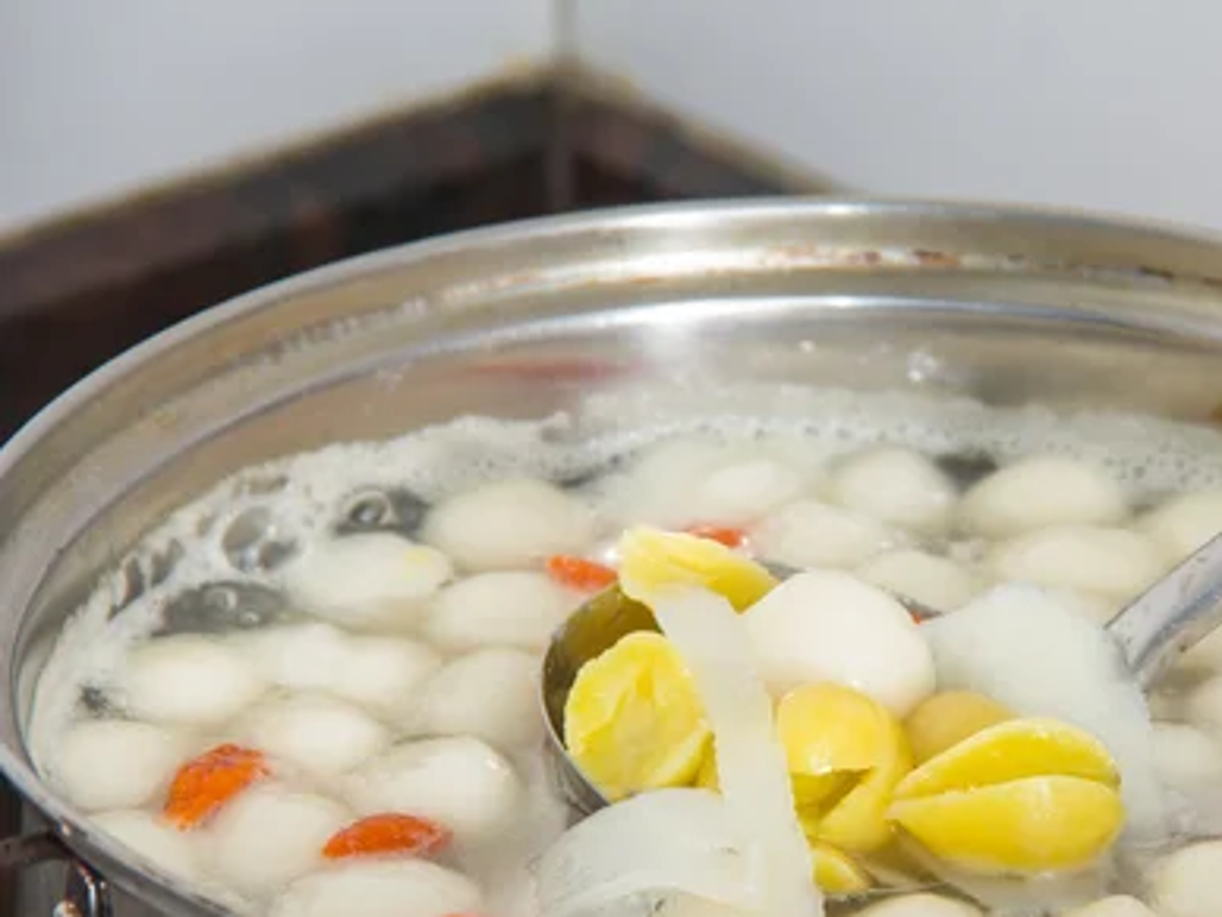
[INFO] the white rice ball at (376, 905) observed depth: 56.4 centimeters
